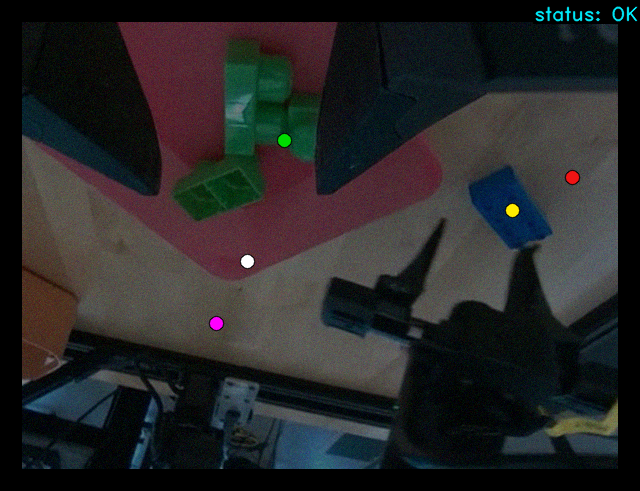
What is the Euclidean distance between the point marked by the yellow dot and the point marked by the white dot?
About 197 millimeters.
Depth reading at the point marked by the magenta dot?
About 505 millimeters.
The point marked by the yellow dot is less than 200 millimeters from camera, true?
No.
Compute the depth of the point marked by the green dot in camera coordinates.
About 297 millimeters.
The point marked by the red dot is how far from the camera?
About 308 millimeters.
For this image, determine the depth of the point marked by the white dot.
About 322 millimeters.
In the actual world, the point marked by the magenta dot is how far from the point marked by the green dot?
About 289 millimeters.
